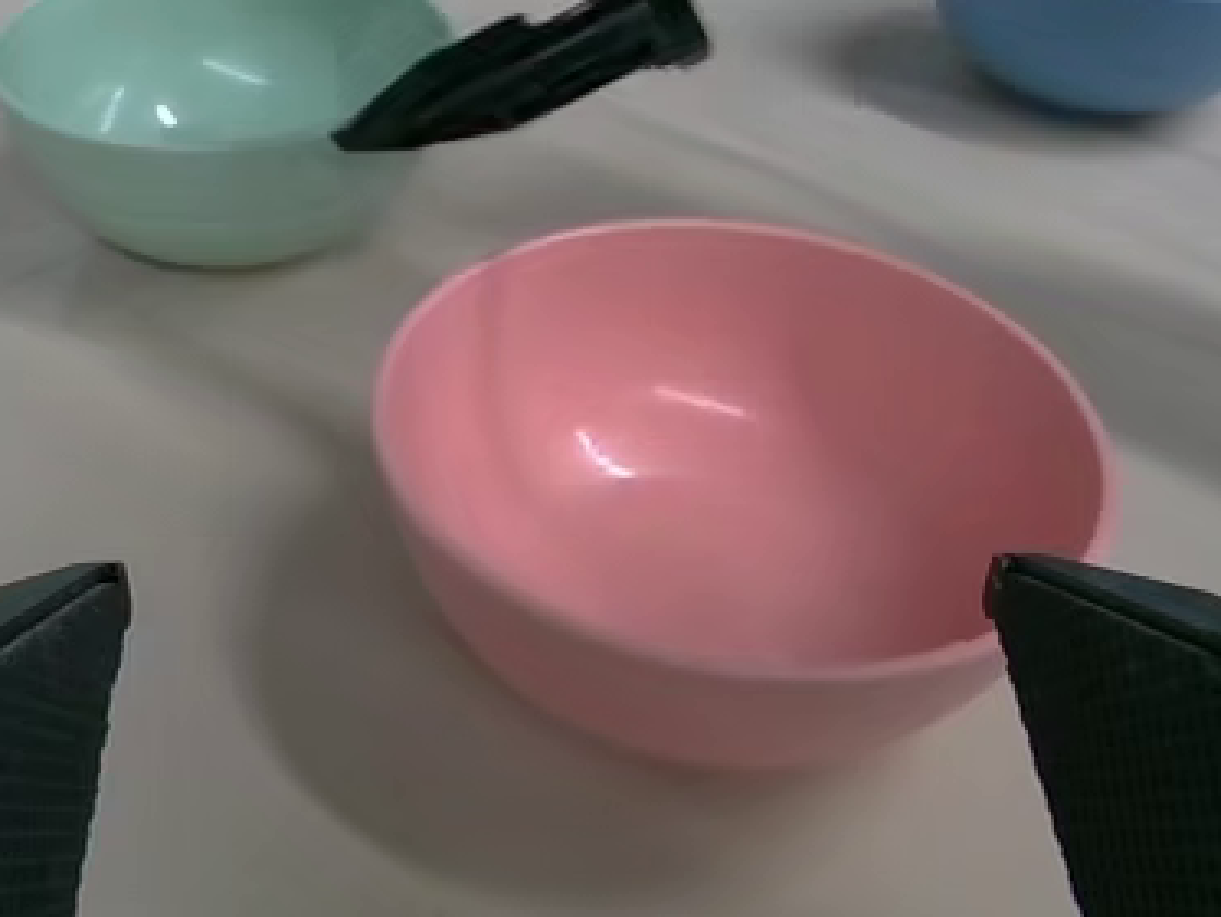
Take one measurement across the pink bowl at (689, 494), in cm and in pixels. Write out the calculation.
True size ≈ 12.3 cm
Endpoints: (394, 494), (1111, 494)
Apparent size = 1111 − 394 = 717 px
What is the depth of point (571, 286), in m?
0.279
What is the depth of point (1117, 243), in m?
0.380
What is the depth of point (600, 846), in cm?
22.0
